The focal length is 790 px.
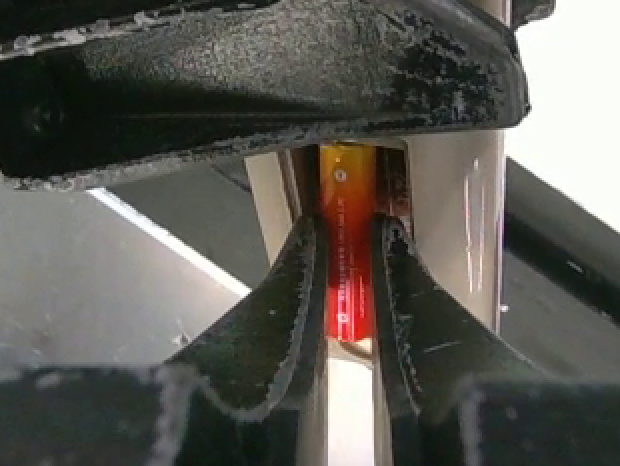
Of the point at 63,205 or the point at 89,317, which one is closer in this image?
the point at 63,205

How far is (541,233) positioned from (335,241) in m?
0.286

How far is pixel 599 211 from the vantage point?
37.0cm

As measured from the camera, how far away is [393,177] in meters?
0.142

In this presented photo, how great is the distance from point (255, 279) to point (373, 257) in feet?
1.132

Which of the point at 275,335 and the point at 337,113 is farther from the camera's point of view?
the point at 337,113

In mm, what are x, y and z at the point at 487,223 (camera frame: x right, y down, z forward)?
(31, -2, 136)

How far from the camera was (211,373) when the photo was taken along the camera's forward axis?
79 millimetres

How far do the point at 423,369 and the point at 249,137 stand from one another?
5.1 centimetres

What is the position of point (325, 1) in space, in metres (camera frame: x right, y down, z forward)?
(0.002, -0.031, 0.102)

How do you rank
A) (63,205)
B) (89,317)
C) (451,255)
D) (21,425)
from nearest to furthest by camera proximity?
(21,425)
(451,255)
(63,205)
(89,317)

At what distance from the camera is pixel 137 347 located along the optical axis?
0.526m

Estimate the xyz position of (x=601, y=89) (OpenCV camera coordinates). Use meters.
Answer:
(0.130, -0.064, 0.337)

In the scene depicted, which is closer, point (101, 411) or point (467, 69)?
point (101, 411)

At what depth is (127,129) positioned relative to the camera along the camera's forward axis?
0.412 feet

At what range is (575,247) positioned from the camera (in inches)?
15.27

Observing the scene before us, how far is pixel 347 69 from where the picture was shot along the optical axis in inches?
4.25

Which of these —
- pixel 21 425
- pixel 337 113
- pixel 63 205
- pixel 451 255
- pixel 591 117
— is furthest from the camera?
pixel 63 205

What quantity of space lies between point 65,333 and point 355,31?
0.479 metres

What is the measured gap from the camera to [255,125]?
0.388 feet

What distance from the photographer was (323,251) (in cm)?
12.3

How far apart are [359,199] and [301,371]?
0.204 ft

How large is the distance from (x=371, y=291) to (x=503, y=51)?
36 mm
